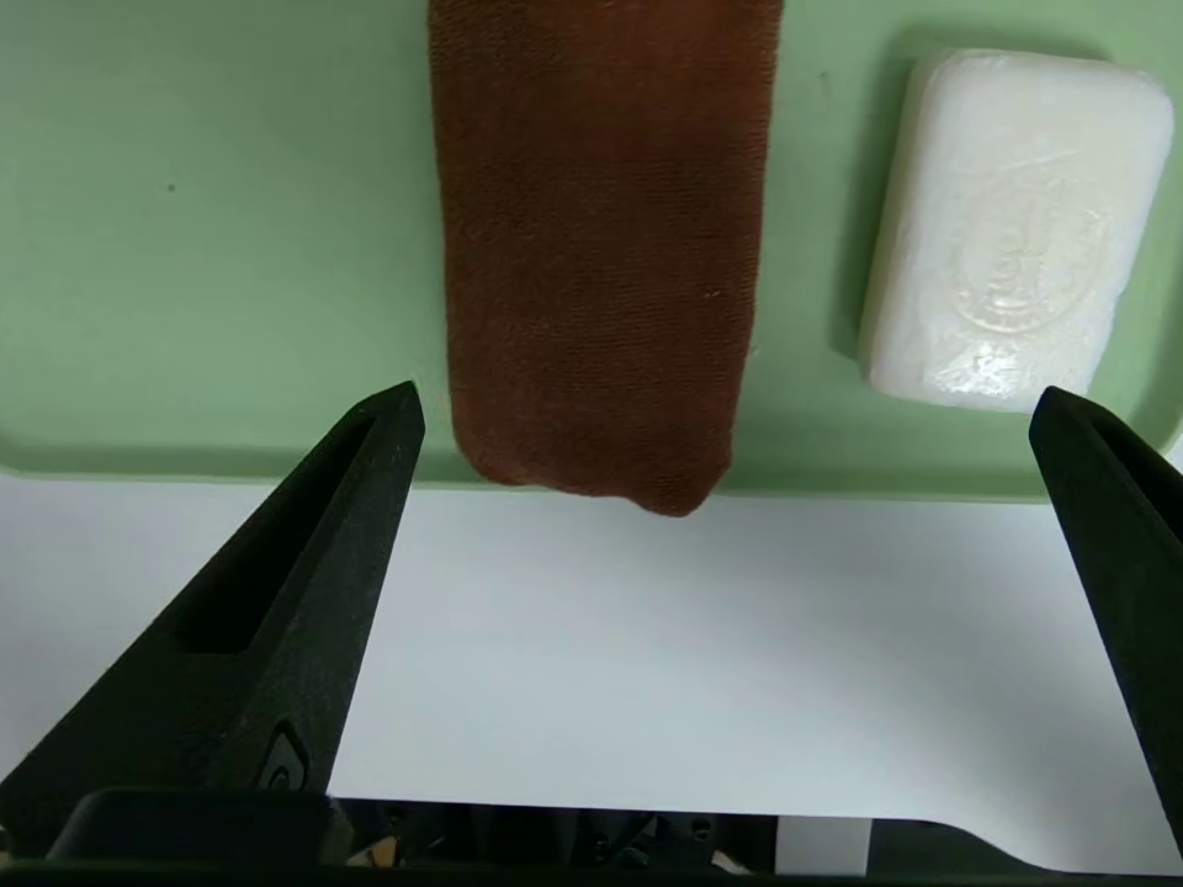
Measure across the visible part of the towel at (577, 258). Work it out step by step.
Real size ≈ 7.4 cm
Endpoints: (444, 258), (759, 258)
Size in pixels = 759 - 444 = 315 px
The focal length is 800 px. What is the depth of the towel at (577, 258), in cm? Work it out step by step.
Distance = focal length × real size / size in pixels = 800 × 7.4 / 315 = 18.8 cm
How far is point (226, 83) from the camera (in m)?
0.214
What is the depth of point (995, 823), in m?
0.298
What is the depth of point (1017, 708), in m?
0.278
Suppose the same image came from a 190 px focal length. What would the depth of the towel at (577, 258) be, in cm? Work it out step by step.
Distance = focal length × real size / size in pixels = 190 × 7.4 / 315 = 4.5 cm
